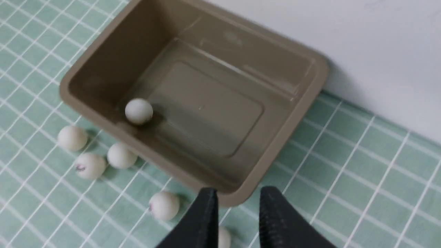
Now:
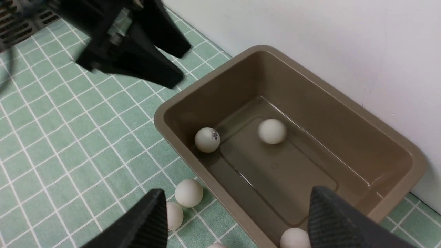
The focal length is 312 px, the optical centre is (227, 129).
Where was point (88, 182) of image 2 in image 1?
[28, 172]
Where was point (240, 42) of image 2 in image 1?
out of view
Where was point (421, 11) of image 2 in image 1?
out of view
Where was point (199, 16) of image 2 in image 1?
out of view
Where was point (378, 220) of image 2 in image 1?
[287, 134]
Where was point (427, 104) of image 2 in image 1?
[311, 8]
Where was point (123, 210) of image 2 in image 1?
[69, 189]
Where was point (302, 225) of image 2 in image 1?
[236, 155]
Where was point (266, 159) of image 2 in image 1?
[193, 101]
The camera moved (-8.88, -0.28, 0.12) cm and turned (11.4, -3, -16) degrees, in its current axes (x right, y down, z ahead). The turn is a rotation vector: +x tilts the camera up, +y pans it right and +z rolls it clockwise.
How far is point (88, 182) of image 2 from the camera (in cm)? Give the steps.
Match in image 1: (28, 172)
Lens distortion: small
Corrected for the turn = (28, 172) rotated by (-11.4, 3, 16) degrees = (32, 179)
Disparity in x = 32 - 88 = -56 px
Pixels from centre = 32 - 227 = -195 px
Depth = (focal length * move right - pixels from centre * move ahead) / disparity = (312 * (-8.88) - (-195) * 0.12) / (-56) = (-2770.56 - (-23.4)) / (-56) = -2747.16 / (-56) = 49.1 cm
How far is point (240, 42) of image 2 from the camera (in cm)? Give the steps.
Match in image 1: out of view, so can't triangulate
Depth ≈ 58.2 cm
